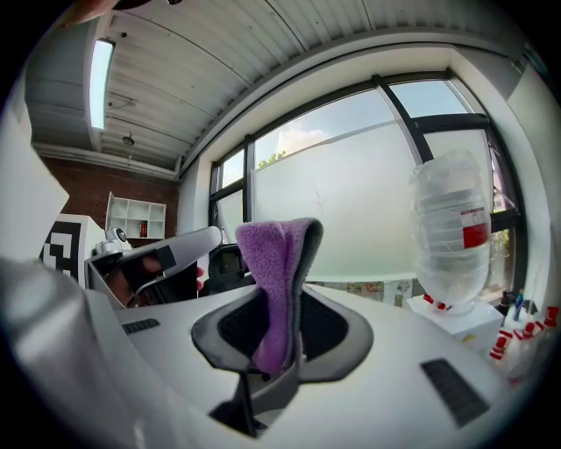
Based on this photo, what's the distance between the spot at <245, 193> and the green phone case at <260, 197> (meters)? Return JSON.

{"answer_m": null}

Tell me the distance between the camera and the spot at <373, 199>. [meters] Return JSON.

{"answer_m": 0.848}

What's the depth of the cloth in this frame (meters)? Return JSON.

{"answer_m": 0.091}

